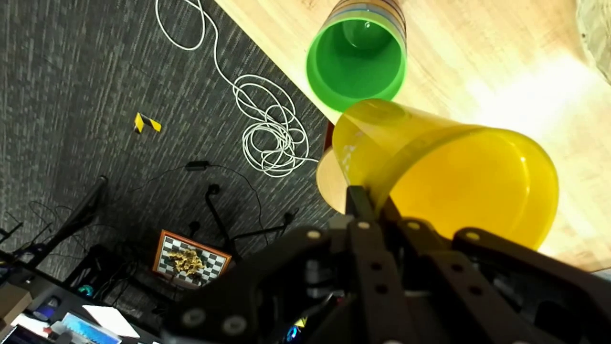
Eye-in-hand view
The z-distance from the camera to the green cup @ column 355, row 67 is 0.387 meters.
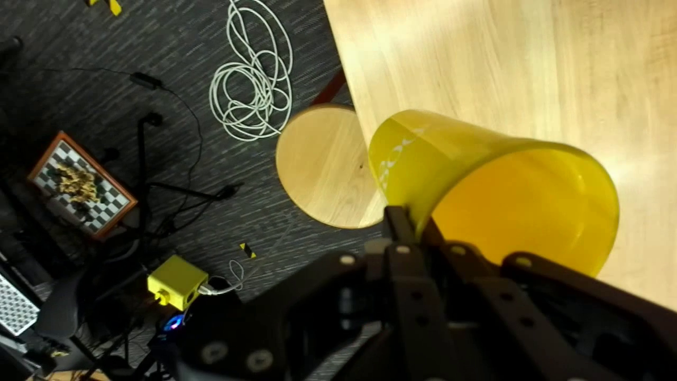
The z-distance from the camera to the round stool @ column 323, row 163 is 0.947 meters.
